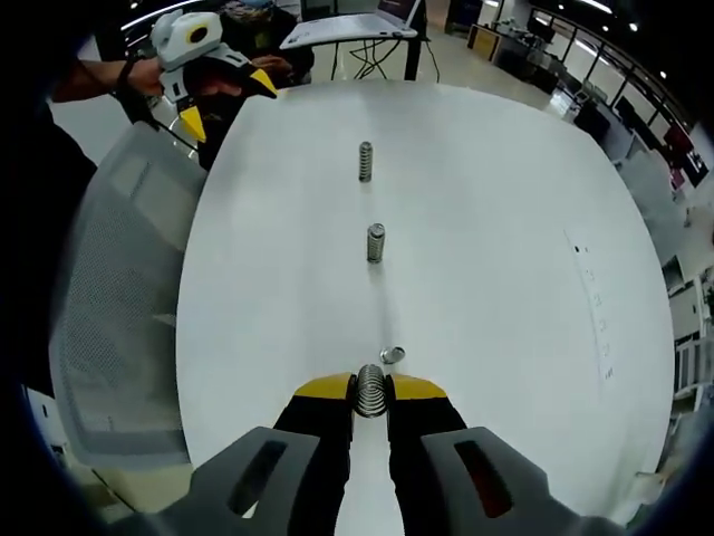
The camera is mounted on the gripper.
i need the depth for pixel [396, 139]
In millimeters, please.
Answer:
331 millimetres
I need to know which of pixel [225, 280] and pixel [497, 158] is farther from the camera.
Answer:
Pixel [497, 158]
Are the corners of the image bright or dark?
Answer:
Dark
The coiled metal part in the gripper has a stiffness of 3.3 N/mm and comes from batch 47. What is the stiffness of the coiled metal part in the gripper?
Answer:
3.3 N/mm
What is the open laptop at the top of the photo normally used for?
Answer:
Computer work
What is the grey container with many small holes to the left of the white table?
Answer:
A plastic basket
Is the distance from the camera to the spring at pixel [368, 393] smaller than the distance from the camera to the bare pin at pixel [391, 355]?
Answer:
Yes
